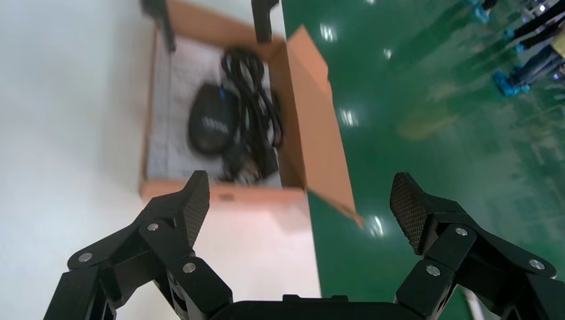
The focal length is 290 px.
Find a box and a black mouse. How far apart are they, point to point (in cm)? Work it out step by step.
Box: pixel (312, 165), depth ~ 36.5 cm
Black mouse: pixel (214, 111), depth ~ 34.4 cm
Gap in the image plane ~ 13.4 cm
Depth gap = 36.5 - 34.4 = 2.1 cm
Distance = sqrt(gap in the image plane**2 + depth gap**2) = sqrt(13.4**2 + 2.1**2) = 13.6 cm
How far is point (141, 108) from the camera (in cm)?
32.6
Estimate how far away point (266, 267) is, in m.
0.33
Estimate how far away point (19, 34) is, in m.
0.30
